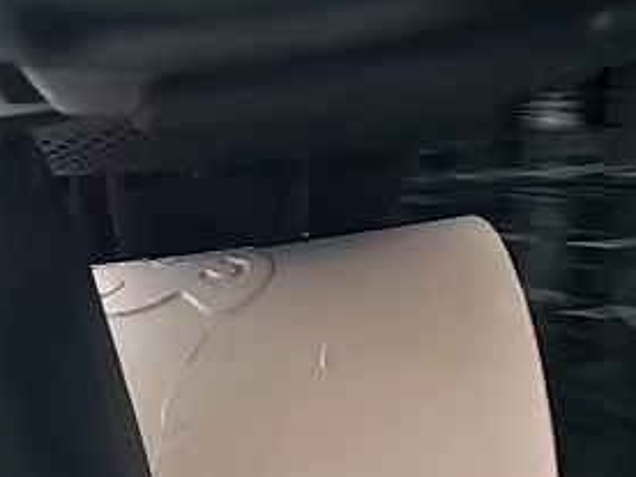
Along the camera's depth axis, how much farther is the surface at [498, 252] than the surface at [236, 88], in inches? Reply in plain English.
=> The surface at [498, 252] is more remote from the camera than the surface at [236, 88] by 1.6 in.
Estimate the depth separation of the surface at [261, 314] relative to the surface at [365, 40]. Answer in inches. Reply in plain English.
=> The depth of the surface at [261, 314] exceeds that of the surface at [365, 40] by 1.5 in.
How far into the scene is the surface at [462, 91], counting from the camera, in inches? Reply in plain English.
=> From where the picture was taken, the surface at [462, 91] is about 2.7 in away.
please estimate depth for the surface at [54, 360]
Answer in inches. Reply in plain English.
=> Relative to the camera, the surface at [54, 360] sits at a depth of 2.2 in.
